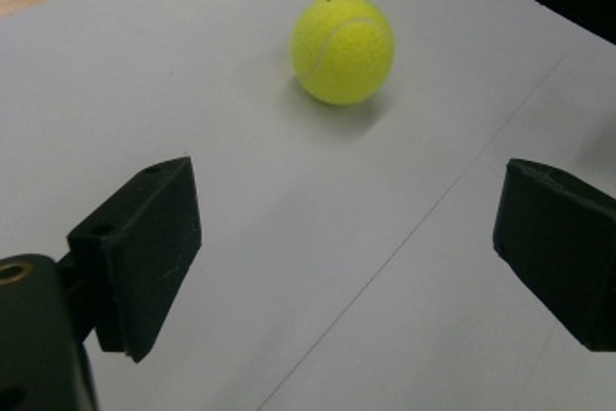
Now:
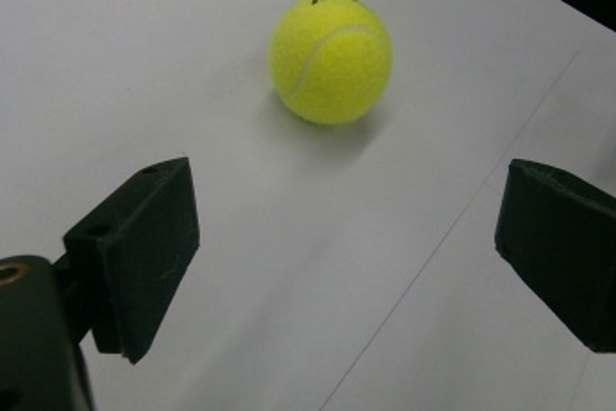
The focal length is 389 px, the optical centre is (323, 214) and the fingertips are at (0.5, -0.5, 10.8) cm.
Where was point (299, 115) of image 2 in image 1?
[314, 96]
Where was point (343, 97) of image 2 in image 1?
[352, 78]
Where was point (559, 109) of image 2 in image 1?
[547, 102]
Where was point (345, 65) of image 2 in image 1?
[354, 49]
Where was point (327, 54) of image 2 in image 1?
[339, 40]
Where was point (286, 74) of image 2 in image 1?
[305, 58]
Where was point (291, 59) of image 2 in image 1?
[309, 45]
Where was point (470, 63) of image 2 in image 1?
[466, 60]
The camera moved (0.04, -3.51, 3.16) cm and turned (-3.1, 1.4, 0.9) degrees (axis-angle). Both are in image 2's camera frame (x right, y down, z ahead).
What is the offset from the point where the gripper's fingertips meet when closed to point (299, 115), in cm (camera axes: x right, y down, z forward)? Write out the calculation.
Match in image 1: (314, 96)
Lens distortion: small
Without the rotation = (314, 96) rotated by (3.1, -1.4, -0.9) degrees = (302, 73)
Parallax in y = 73 − 115 = -42 px
Pixels from centre = 73 − 214 = -141 px
Depth = (focal length × move down − pixels from centre × move ahead) ÷ parallax = (389 × (-3.51) − (-141) × 3.16) ÷ (-42) = (-1365.39 − (-445.56)) ÷ (-42) = -919.83 ÷ (-42) = 21.9 cm
Right of the camera = (x − centre x) × depth ÷ focal length = (299 − 323) × 21.9 ÷ 389 = -1.4 cm
Down from the camera = (y − centre y) × depth ÷ focal length = (115 − 214) × 21.9 ÷ 389 = -5.6 cm
From the fingertips = (right, down, depth) − fingertips = (-1.4, -5.6, 21.9) − (0.5, -0.5, 10.8) = (-1.9, -5.1, 11.1) cm
Would closing now pinch that exact spot? no
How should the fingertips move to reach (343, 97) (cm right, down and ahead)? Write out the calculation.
Match in image 1: (352, 78)
Lens distortion: small
Without the rotation = (352, 78) rotated by (3.1, -1.4, -0.9) degrees = (341, 54)
Parallax in y = 54 − 97 = -43 px
Pixels from centre = 54 − 214 = -160 px
Depth = (focal length × move down − pixels from centre × move ahead) ÷ parallax = (389 × (-3.51) − (-160) × 3.16) ÷ (-43) = (-1365.39 − (-505.6)) ÷ (-43) = -859.79 ÷ (-43) = 20.0 cm
Right of the camera = (x − centre x) × depth ÷ focal length = (343 − 323) × 20.0 ÷ 389 = 1.0 cm
Down from the camera = (y − centre y) × depth ÷ focal length = (97 − 214) × 20.0 ÷ 389 = -6.0 cm
From the fingertips = (right, down, depth) − fingertips = (1.0, -6.0, 20.0) − (0.5, -0.5, 10.8) = (0.5, -5.5, 9.2) cm
Would closing now pinch that exact spot? no
